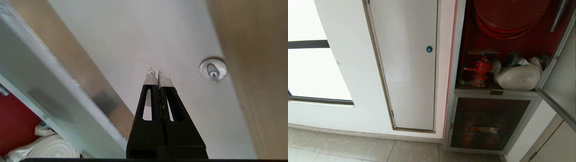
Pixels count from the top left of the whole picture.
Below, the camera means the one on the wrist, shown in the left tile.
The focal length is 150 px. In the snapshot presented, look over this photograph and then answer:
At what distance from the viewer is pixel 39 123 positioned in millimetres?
664

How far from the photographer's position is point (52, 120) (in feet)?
1.847

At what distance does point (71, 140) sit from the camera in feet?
1.999

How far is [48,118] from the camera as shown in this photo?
561 mm

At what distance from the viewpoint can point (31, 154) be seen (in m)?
0.545

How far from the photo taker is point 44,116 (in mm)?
555

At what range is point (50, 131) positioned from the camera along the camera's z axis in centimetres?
60.0

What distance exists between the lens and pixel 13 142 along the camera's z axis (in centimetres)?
59.4
